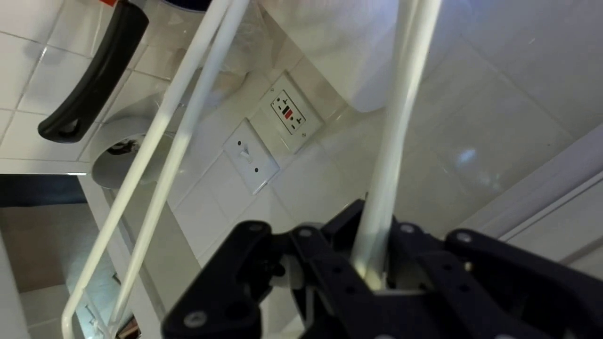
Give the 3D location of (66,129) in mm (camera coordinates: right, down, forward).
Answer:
(-237, -43, 345)

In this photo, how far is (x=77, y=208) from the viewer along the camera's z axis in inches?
88.75

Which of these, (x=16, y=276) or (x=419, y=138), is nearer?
(x=419, y=138)

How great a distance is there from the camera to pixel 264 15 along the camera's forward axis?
1.510 ft

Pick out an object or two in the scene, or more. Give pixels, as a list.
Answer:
- white hangers (400, 127)

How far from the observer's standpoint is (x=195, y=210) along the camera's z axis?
0.668 m

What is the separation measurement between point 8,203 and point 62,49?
196.8 cm

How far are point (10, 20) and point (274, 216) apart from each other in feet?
1.352

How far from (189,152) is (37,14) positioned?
32.5 cm

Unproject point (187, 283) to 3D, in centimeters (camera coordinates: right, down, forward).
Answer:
(-22.9, 22.1, 68.2)

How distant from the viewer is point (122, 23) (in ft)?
1.014

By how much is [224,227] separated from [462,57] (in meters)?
0.464

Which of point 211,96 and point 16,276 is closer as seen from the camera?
point 211,96

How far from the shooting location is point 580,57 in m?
0.359

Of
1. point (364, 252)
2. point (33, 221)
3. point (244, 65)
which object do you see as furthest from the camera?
point (33, 221)

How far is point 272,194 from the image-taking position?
0.567m

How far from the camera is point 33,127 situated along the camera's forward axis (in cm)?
50.7

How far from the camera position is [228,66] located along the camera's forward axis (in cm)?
52.2
